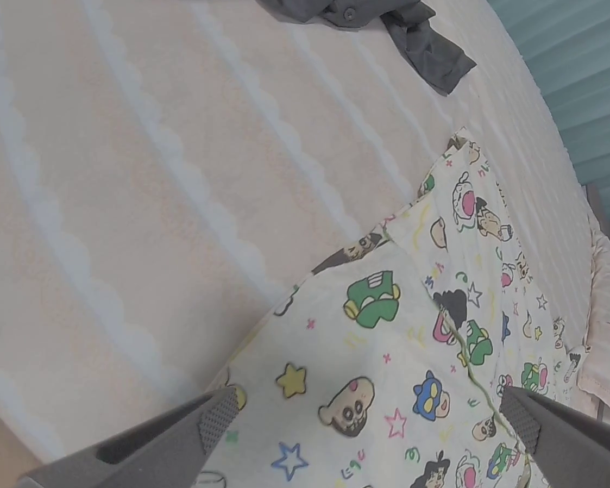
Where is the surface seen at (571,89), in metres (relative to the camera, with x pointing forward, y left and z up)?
(0.831, -1.179, 0.753)

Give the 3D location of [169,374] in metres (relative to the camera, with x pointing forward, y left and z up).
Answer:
(0.137, 0.074, -0.067)

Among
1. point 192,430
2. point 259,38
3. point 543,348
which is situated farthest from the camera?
point 543,348

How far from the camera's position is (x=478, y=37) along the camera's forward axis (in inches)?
19.20

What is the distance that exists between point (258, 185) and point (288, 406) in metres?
0.139

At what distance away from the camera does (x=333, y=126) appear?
0.727 feet

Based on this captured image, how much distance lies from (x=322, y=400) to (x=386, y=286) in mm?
92

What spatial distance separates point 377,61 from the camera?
0.272m

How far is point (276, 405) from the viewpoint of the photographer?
0.154 m

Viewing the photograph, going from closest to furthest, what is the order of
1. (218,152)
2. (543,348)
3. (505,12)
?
(218,152)
(543,348)
(505,12)

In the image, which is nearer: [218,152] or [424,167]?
[218,152]

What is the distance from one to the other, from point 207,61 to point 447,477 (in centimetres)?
40.9

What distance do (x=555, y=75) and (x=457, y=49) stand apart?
115.6cm

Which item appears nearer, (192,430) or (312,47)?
(192,430)

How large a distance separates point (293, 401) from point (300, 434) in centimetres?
2.3

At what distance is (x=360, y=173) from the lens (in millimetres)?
224

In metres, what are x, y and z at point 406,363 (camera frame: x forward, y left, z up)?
(0.207, -0.080, -0.099)

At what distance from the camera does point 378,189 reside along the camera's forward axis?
0.229 metres

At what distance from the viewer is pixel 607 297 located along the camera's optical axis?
20.74 inches

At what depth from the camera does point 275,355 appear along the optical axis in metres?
0.162

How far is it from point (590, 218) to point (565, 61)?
0.743m

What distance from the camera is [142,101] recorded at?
0.157 meters

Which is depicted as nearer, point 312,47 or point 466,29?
point 312,47
